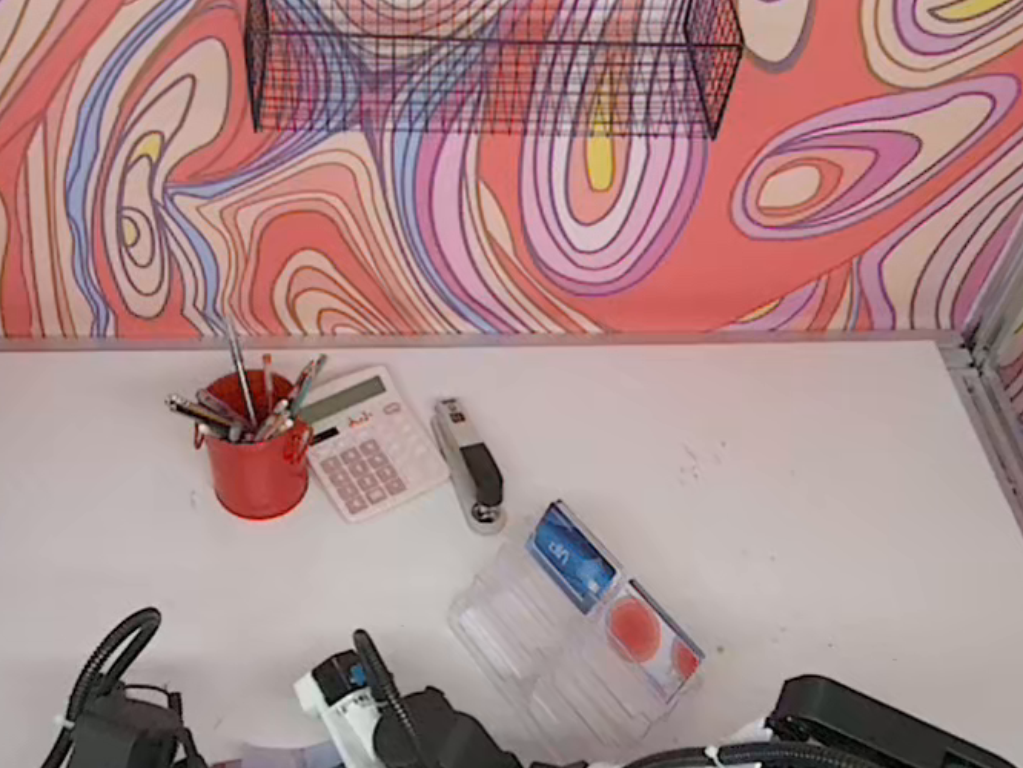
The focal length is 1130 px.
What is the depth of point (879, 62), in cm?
104.7
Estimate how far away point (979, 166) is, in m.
1.128
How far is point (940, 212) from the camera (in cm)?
116.8
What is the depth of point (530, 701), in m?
0.953
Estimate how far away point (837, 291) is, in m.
1.251
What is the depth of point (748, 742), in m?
0.566
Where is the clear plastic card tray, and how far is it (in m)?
(590, 653), 0.926 m
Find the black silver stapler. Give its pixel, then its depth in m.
(480, 478), 1.055 m
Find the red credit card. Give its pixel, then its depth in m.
(639, 628), 0.902 m
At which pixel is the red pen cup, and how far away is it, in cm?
(255, 436), 98.9 cm
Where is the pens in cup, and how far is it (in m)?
(252, 415), 1.056 m
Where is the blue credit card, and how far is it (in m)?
(564, 549), 0.954 m
